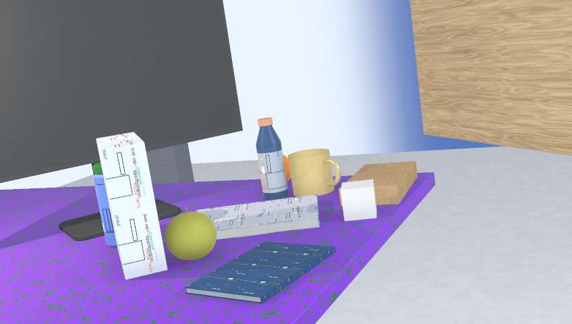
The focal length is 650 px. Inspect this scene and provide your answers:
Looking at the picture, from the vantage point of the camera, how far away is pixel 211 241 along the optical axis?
99.7 cm

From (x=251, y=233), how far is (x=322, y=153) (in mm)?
327

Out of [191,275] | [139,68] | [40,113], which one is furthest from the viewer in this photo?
[139,68]

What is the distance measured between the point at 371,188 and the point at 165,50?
1.808ft

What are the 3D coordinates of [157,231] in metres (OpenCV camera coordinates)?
(-0.192, 0.104, 0.970)

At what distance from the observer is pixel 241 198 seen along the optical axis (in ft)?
4.54

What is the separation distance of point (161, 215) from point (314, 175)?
316 mm

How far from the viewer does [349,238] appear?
100.8 cm

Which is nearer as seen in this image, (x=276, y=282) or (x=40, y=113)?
(x=276, y=282)

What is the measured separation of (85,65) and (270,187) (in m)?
0.44

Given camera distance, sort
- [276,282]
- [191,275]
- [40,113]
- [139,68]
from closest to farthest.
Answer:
[276,282]
[191,275]
[40,113]
[139,68]

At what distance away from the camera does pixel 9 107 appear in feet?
3.96

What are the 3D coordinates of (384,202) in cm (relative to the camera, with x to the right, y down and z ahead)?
(17.7, 7.3, 116.9)

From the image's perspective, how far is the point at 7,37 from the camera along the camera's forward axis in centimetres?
119.6

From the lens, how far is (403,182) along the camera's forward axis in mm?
1205

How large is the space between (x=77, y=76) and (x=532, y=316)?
1.89 m

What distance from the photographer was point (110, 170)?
36.88 inches

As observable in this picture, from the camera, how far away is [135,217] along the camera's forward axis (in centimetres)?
95.7

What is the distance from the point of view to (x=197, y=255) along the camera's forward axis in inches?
38.95

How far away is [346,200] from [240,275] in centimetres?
28.0

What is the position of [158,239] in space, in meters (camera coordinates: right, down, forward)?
(-0.191, 0.115, 0.971)

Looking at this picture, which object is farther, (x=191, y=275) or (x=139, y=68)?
(x=139, y=68)
